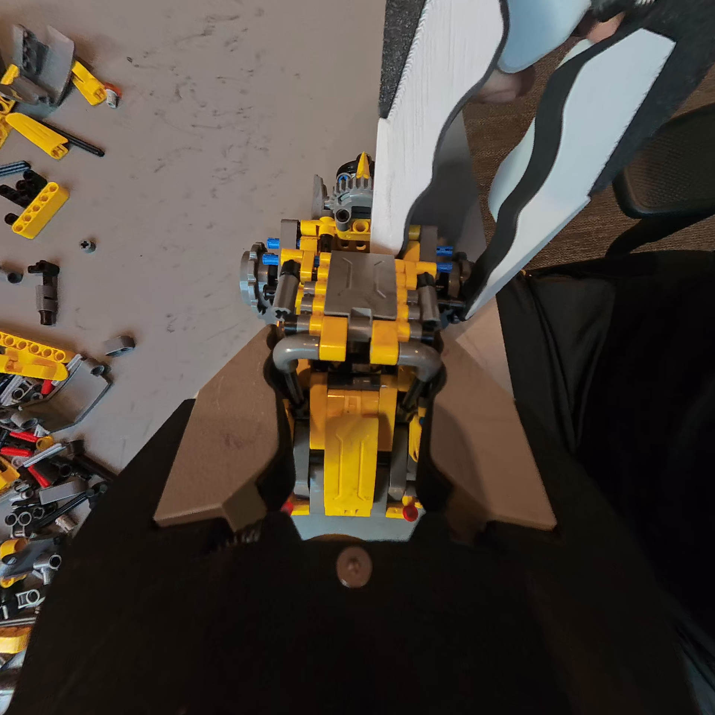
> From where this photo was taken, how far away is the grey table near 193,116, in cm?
20.4cm
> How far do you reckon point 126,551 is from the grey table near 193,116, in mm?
258mm
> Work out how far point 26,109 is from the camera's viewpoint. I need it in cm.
20.3cm
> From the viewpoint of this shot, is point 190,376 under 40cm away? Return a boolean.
true
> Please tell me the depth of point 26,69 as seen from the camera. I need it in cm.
19.7cm
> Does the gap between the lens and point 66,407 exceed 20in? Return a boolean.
false
